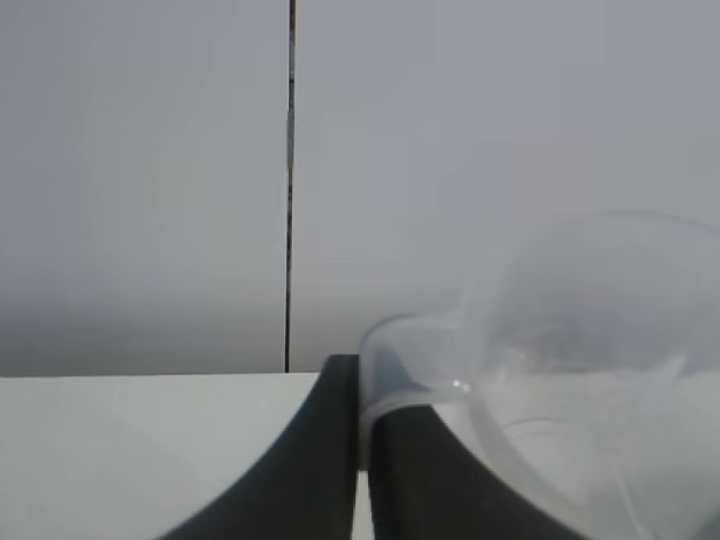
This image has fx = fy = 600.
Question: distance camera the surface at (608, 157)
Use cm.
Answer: 51.2

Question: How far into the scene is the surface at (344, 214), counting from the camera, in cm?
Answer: 50.2

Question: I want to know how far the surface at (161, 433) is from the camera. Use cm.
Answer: 42.2

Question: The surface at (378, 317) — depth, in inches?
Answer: 22.2

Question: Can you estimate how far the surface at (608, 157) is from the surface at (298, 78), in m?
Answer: 0.271

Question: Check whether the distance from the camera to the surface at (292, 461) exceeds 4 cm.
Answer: Yes

